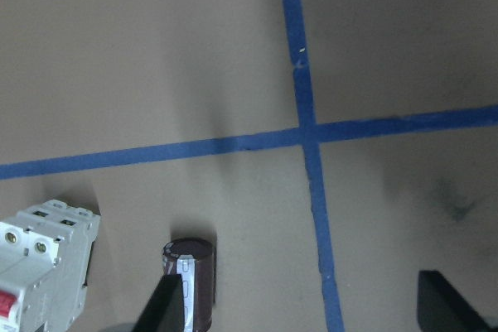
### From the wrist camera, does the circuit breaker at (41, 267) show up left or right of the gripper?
For the circuit breaker at (41, 267), it's left.

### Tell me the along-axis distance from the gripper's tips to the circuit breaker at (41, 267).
4.6 cm or so.

